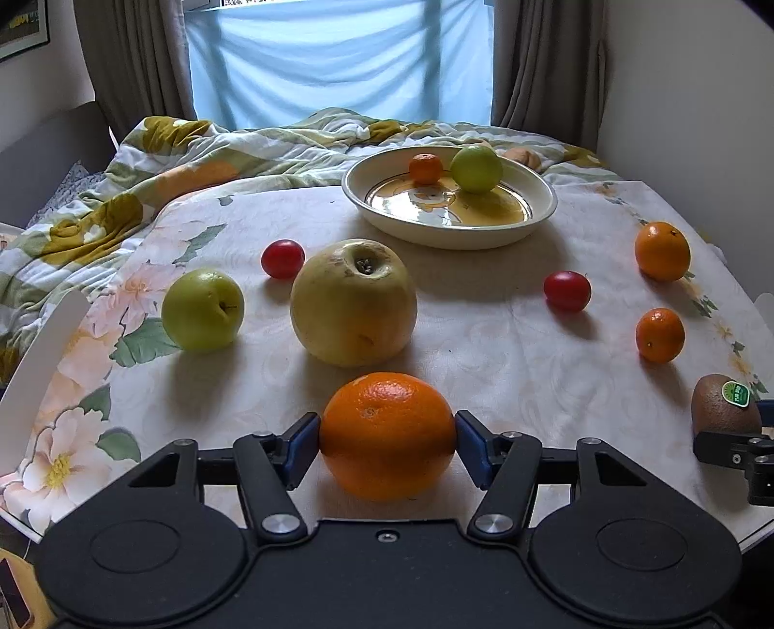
Operator: Where along the depth axis is the cream plate @ <449, 232>, counting from the camera, in centimeters?
Robot: 23.6 centimetres
Operator: Does the big yellow apple @ <352, 302> measure less than 16 centimetres from side to side?
Robot: yes
Operator: How wide is the large orange @ <387, 435> from the gripper's point of view, in centimeters?
Robot: 4.9 centimetres
Operator: Which object, the small mandarin @ <426, 168> or the big yellow apple @ <352, 302>, has more distance to the camera?
Robot: the small mandarin
Operator: Find the distance between the small mandarin @ <426, 168> and the green apple @ <477, 169>. (in centimeters)
Robot: 5.3 centimetres
Operator: Which object, the rumpled quilt @ <144, 184> or the large orange @ <387, 435>, has more distance to the camera?
Robot: the rumpled quilt
